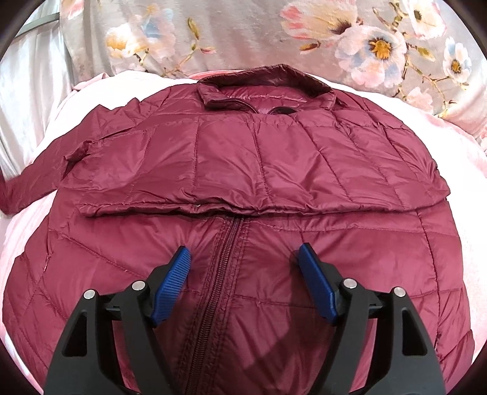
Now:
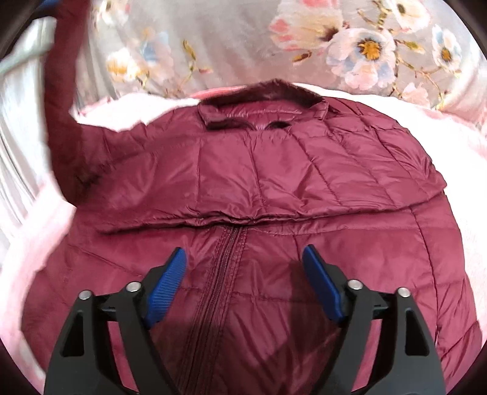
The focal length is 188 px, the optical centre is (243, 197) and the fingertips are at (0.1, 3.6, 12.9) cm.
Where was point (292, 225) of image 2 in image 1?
[299, 220]
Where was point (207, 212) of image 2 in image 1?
[205, 198]
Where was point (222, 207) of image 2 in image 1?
[222, 193]
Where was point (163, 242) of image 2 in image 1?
[153, 231]
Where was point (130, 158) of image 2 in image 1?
[121, 135]
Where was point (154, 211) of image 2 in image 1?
[144, 194]
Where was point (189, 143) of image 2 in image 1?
[186, 122]
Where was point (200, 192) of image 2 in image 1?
[197, 175]
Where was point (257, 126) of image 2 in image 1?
[259, 110]
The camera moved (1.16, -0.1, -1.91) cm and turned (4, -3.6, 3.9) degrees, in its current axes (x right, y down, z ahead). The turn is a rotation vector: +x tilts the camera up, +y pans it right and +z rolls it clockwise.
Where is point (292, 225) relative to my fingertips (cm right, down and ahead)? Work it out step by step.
Same point in image 1: (299, 220)
Lens distortion: small
Corrected for the turn = (299, 220) rotated by (-4, 3.6, -3.9) degrees = (315, 230)
Shift in x = 315 - 292 = 23 px
Pixels from centre = 315 - 243 = 72 px
Depth = (focal length * move right - pixels from centre * move ahead) / shift = (188 * 1.16 - 72 * (-1.91)) / 23 = (218.08 - (-137.52)) / 23 = 355.6 / 23 = 15.5 cm
Right of the camera: about 4.2 cm
Down from the camera: about 2.4 cm
Offset = (right, down, depth) - fingertips = (4.2, 2.4, 15.5) - (0.1, 3.6, 12.9) = (4.1, -1.2, 2.6) cm
If I closed now, would that point be between the fingertips? no
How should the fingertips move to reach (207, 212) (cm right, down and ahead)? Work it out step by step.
Same point in image 1: (205, 198)
Lens distortion: small
Corrected for the turn = (205, 198) rotated by (-4, 3.6, -3.9) degrees = (218, 213)
Shift in x = 218 - 207 = 11 px
Pixels from centre = 218 - 243 = -25 px
Depth = (focal length * move right - pixels from centre * move ahead) / shift = (188 * 1.16 - (-25) * (-1.91)) / 11 = (218.08 - 47.75) / 11 = 170.33 / 11 = 15.5 cm
Right of the camera = (x - centre x) * depth / focal length = (207 - 243) * 15.5 / 188 = -3.0 cm
Down from the camera = (y - centre y) * depth / focal length = (212 - 197) * 15.5 / 188 = 1.2 cm
Offset = (right, down, depth) - fingertips = (-3.0, 1.2, 15.5) - (0.1, 3.6, 12.9) = (-3.1, -2.4, 2.6) cm
If I closed now, would that point be between the fingertips? no
